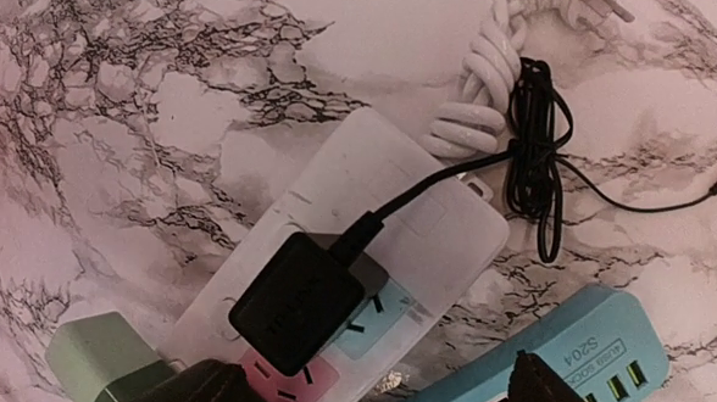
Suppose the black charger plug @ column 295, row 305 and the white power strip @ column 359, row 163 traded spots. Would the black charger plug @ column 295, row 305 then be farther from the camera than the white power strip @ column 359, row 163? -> Yes
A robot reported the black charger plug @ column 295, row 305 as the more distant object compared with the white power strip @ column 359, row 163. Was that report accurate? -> No
